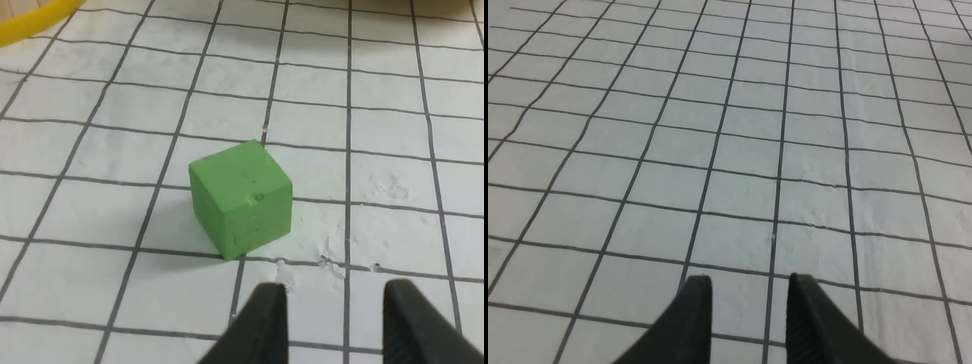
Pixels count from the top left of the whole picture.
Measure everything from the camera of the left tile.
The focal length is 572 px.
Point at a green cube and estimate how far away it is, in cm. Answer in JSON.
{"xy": [241, 197], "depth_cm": 24.2}
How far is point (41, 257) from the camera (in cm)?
25.6
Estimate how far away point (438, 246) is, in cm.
27.8
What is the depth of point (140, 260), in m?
0.259
